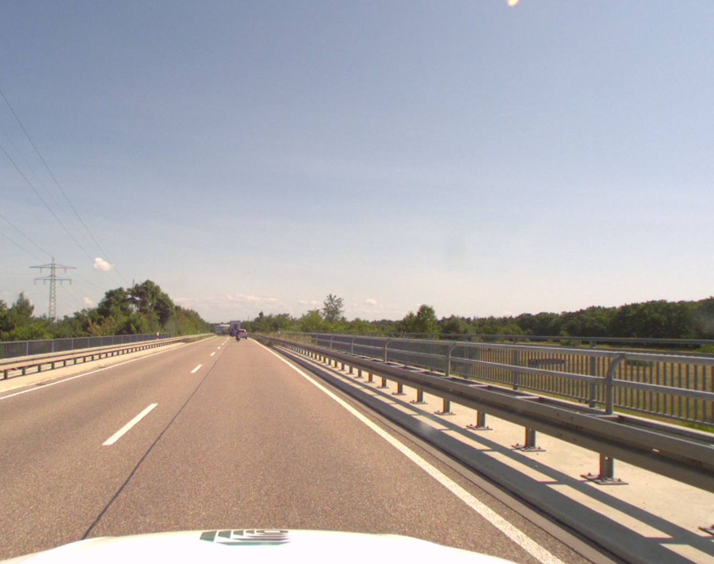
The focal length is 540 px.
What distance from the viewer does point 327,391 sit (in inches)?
492

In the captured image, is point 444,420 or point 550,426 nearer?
point 550,426

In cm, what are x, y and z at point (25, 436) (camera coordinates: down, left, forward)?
(214, 469, 673)

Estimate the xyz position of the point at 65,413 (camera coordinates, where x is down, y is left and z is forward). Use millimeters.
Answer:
(2311, 5254, 8740)

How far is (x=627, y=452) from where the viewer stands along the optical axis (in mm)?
4687

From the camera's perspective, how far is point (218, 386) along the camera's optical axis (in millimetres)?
13446

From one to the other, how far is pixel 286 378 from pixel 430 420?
7832 mm

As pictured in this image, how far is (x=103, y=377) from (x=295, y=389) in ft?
23.0

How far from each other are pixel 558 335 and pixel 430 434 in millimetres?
4813

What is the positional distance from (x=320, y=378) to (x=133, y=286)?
55.3m

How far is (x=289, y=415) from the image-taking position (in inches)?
355

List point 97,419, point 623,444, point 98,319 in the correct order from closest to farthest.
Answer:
point 623,444, point 97,419, point 98,319

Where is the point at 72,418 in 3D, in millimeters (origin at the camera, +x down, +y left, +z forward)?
(2252, 4799, 8208)

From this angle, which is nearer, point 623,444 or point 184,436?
point 623,444

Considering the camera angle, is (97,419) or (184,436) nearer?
(184,436)

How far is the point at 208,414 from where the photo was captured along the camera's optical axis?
29.8ft

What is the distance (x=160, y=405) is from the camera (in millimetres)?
9936

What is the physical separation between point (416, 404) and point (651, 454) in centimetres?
589

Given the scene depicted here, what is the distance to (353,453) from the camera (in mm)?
6434

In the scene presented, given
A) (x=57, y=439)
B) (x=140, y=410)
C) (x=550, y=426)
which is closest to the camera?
(x=550, y=426)

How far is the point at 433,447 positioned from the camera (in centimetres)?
691

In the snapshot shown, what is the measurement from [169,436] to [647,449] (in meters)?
5.51

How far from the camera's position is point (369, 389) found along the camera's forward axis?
12.5 metres
